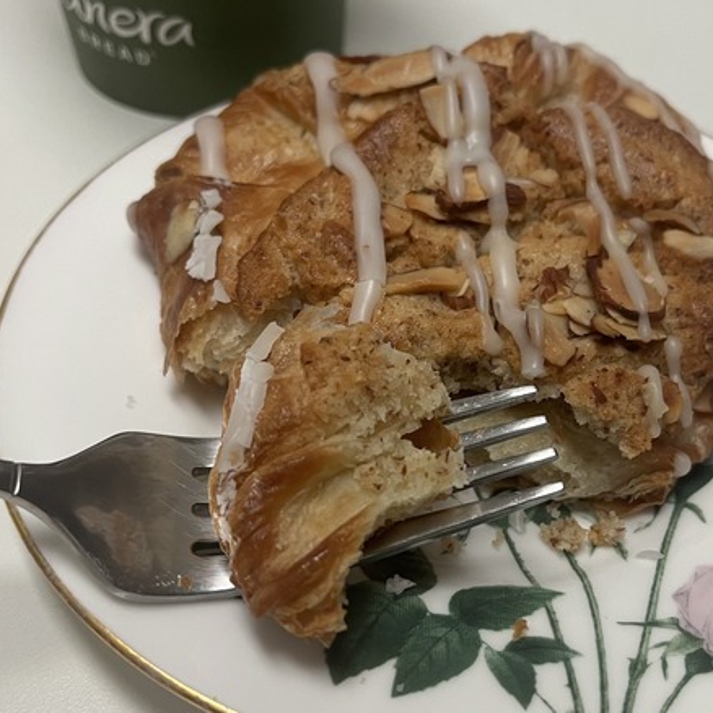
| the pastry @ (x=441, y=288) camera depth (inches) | 11 |
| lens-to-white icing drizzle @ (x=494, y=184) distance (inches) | 12 |
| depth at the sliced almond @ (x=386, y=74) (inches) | 13 |
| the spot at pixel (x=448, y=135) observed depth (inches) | 12 |
